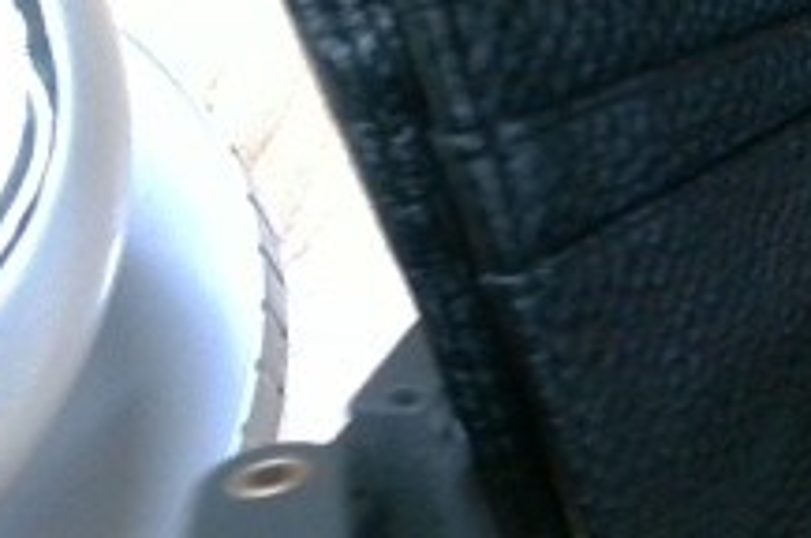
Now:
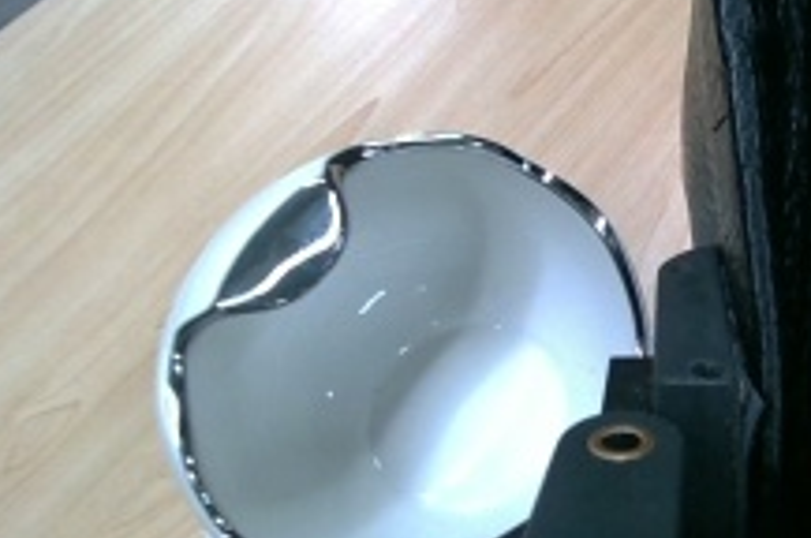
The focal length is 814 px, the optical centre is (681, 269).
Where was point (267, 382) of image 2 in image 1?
out of view
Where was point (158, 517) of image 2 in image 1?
out of view
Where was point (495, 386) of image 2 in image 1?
out of view
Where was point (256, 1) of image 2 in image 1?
out of view
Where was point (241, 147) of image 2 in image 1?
out of view
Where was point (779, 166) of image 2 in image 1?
moved
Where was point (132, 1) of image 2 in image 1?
out of view
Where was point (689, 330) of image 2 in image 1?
on the gripper
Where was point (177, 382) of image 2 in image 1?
out of view
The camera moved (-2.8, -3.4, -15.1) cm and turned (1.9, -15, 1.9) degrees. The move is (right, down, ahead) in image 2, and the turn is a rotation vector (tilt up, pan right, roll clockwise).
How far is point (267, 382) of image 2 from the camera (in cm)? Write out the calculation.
Match in image 1: out of view, so can't triangulate
Depth by eye ≈ 23.0 cm
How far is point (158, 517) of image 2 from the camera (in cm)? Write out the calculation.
Match in image 1: out of view, so can't triangulate
Depth by eye ≈ 28.7 cm
